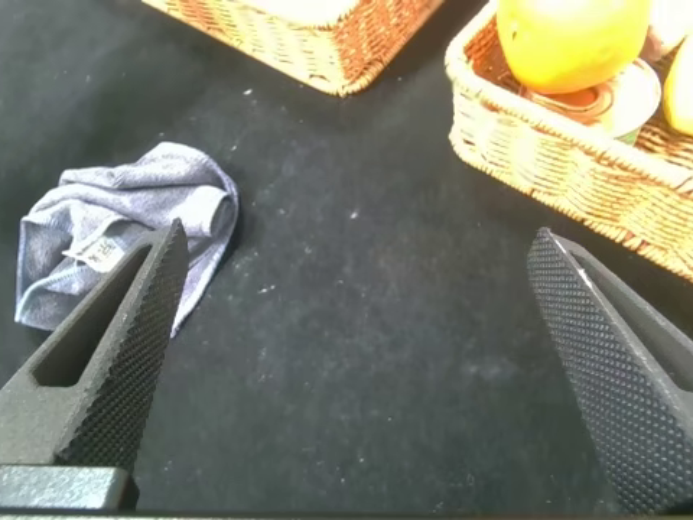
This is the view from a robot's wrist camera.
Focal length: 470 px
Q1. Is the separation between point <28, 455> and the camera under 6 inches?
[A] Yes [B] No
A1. [A]

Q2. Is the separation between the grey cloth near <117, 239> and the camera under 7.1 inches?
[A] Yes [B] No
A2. [B]

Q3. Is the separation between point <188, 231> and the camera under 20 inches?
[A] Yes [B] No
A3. [A]

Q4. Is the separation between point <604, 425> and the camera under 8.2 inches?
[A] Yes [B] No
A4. [A]

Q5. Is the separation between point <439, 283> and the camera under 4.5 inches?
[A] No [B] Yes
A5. [A]

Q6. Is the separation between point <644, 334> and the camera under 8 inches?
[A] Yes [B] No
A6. [A]

